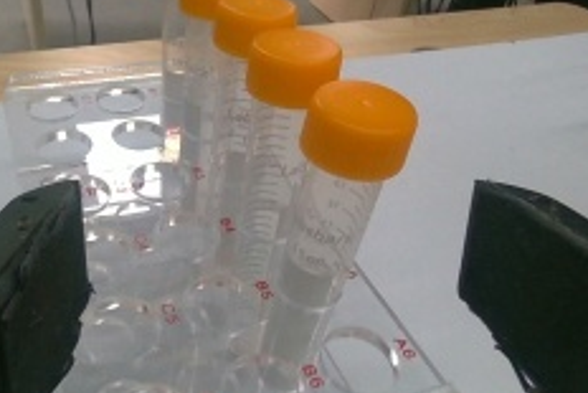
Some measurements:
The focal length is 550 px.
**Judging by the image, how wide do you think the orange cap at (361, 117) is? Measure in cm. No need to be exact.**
2 cm, roughly.

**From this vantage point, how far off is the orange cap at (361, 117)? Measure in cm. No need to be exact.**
Somewhere near 10 cm.

